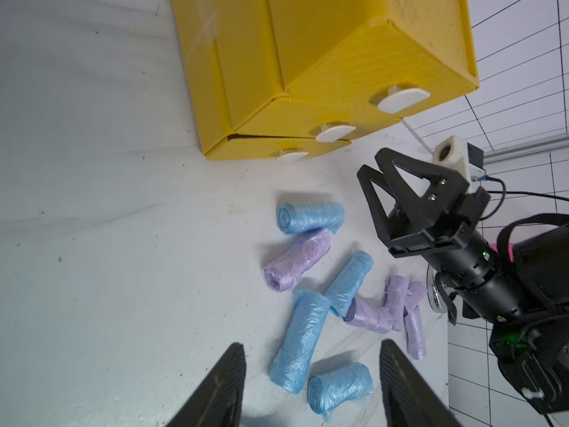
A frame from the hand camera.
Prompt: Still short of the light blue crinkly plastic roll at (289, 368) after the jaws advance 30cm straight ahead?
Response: no

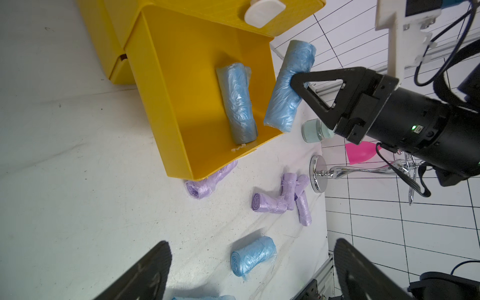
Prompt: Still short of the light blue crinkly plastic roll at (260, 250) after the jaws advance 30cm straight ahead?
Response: no

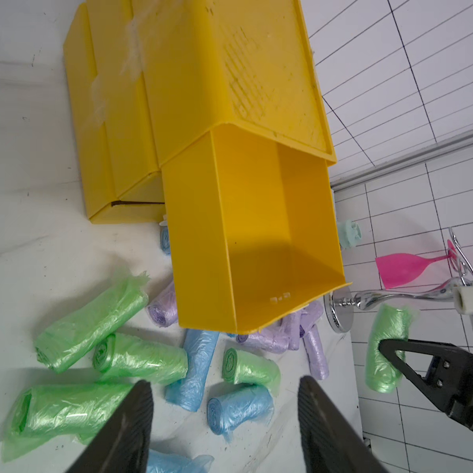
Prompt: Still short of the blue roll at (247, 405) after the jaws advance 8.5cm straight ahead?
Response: yes

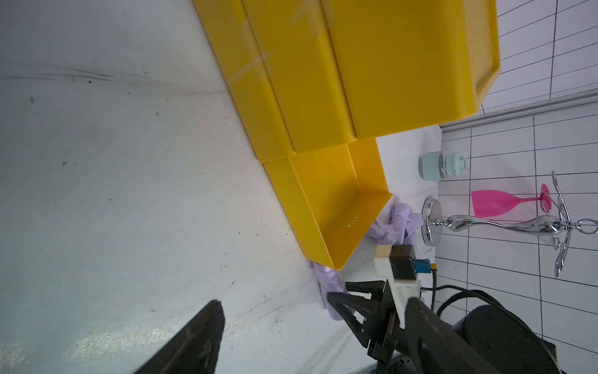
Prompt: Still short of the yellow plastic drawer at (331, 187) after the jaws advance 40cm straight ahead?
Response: no

